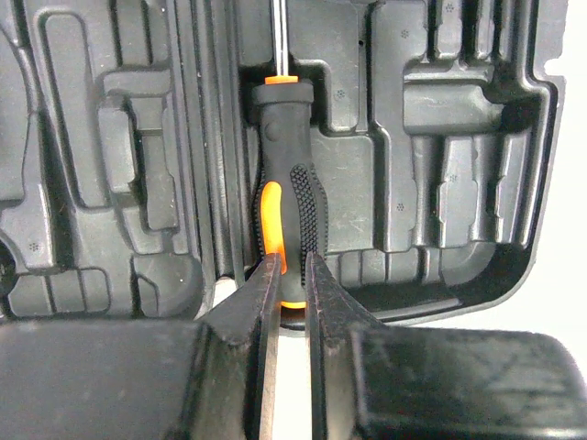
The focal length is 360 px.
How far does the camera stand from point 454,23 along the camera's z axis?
138 mm

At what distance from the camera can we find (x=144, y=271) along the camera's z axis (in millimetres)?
154

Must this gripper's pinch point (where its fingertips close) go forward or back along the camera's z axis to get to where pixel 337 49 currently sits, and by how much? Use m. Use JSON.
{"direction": "back", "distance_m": 0.018}

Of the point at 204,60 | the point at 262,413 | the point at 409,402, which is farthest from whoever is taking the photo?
the point at 204,60

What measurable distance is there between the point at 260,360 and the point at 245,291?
0.027m

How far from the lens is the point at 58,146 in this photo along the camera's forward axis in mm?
142

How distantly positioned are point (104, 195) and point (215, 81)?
67 millimetres

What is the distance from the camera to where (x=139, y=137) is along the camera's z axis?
0.144 m

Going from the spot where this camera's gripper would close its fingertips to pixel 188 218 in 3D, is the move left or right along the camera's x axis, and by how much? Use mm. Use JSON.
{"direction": "left", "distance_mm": 40}

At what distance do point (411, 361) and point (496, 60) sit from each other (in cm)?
15.1

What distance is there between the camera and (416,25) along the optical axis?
13.4 cm

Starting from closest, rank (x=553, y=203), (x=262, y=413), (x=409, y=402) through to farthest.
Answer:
1. (x=409, y=402)
2. (x=262, y=413)
3. (x=553, y=203)

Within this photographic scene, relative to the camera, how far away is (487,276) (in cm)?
17.4

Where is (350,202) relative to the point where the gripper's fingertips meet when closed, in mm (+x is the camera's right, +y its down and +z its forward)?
(26, -25, 3)

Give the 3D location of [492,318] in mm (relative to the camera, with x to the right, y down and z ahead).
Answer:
(112, 55, 200)

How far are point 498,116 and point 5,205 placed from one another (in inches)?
8.06

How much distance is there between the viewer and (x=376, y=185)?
15.1cm

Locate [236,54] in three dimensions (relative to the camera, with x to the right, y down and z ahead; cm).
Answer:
(-2.0, -5.9, 12.6)

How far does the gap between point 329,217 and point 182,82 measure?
3.02 inches

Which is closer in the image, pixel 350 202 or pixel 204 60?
pixel 204 60

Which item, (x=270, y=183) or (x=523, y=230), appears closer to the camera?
(x=270, y=183)

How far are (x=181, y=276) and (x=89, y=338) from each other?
124 millimetres

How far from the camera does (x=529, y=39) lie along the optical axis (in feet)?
0.445

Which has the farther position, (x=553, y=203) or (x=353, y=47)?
(x=553, y=203)

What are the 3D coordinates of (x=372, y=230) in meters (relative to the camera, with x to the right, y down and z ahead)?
(0.035, 0.004, 0.159)

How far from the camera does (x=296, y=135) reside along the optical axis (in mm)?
130

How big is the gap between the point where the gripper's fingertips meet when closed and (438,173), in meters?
0.074
